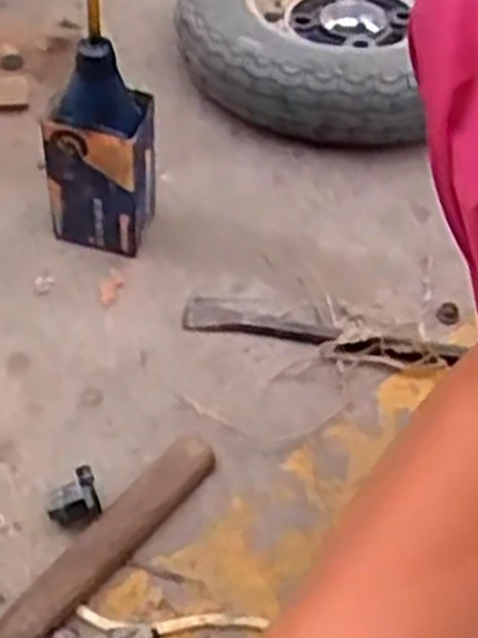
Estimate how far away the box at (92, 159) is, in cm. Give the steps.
Endpoints: (102, 36), (102, 251)
Real span ≈ 17.3 cm
Apparent span = 251 - 36 = 215 px
Focal length ≈ 1020 px
Distance from the camera = focal length * real span / apparent span = 1020 * 17.3 / 215 = 82.1 cm
